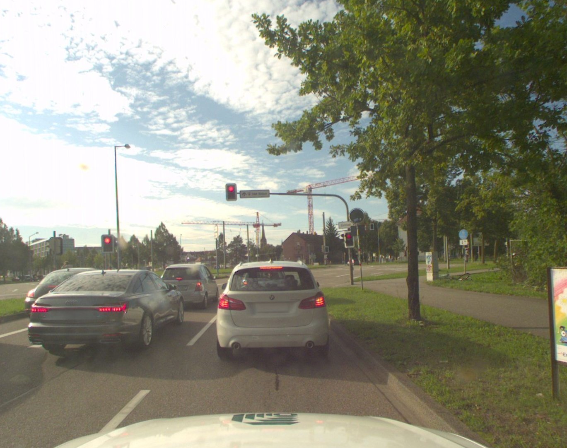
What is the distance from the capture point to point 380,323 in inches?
326

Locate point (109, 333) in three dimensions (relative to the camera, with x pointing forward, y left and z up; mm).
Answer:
(6166, 2804, -1740)

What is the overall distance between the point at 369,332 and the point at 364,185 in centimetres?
383

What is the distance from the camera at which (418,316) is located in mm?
8148

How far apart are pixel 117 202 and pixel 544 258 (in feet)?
78.6

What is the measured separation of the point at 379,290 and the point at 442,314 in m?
8.40

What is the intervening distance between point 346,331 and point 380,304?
4.27 m

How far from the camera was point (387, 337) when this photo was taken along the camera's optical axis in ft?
21.7

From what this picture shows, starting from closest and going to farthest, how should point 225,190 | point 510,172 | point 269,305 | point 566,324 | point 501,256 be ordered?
point 566,324
point 269,305
point 510,172
point 501,256
point 225,190

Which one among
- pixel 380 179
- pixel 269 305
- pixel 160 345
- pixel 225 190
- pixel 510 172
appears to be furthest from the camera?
pixel 225 190

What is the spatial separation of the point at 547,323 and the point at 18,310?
13541mm

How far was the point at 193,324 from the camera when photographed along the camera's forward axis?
993 cm

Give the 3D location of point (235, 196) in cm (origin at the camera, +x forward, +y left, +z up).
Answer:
(2343, 285, 154)

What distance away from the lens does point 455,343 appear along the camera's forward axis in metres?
6.25

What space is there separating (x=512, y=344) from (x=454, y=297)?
7251 mm

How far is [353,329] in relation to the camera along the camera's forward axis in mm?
7726

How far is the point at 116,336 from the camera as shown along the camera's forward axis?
6.11 meters

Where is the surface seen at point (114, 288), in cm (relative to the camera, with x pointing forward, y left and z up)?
(692, 302, -114)

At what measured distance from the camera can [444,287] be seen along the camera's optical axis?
17.5 m

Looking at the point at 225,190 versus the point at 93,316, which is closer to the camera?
the point at 93,316

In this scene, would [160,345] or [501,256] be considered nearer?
[160,345]

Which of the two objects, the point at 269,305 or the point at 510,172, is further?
the point at 510,172

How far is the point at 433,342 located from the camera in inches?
247
